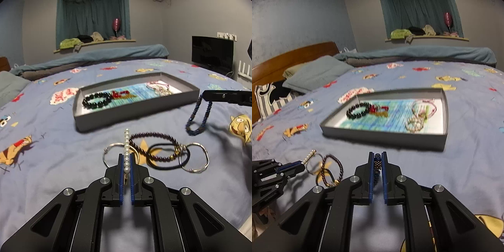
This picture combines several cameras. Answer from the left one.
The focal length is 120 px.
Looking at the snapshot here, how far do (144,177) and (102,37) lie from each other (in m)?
2.70

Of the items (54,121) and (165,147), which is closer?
(165,147)

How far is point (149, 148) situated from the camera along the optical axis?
0.529ft

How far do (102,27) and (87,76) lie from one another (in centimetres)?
253.6

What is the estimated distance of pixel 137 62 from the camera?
950 millimetres

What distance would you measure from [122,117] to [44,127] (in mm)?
190

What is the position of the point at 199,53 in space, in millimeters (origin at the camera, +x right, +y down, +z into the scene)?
(1066, -1071, 1272)

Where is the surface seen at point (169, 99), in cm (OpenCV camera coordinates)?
(9.0, -5.6, 23.4)

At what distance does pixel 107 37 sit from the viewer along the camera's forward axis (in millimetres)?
2233

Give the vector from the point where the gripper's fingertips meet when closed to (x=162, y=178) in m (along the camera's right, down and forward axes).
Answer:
(0.043, 0.026, 0.000)

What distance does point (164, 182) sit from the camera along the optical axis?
126 millimetres

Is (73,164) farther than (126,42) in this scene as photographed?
No

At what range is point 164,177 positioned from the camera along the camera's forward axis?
132 millimetres

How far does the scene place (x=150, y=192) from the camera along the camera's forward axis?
0.07 meters

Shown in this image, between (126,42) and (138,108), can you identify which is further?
(126,42)

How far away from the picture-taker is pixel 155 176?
13.3cm

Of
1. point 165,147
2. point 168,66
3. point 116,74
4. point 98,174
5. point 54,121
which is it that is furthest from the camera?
point 168,66

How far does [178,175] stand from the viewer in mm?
131

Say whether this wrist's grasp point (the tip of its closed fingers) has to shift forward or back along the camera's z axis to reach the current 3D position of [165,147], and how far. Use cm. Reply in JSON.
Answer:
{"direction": "forward", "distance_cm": 3.6}

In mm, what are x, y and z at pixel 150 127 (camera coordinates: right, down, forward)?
(42, 2, 203)

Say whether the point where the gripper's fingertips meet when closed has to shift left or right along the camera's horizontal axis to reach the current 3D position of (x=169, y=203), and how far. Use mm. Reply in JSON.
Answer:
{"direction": "right", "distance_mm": 22}

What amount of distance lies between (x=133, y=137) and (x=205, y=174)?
0.12 meters

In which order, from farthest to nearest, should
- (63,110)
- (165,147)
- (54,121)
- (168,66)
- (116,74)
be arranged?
1. (168,66)
2. (116,74)
3. (63,110)
4. (54,121)
5. (165,147)

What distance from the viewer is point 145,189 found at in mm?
70

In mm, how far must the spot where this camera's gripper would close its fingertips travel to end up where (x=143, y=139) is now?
58

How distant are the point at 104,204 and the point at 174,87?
0.37 m

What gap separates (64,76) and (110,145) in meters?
0.77
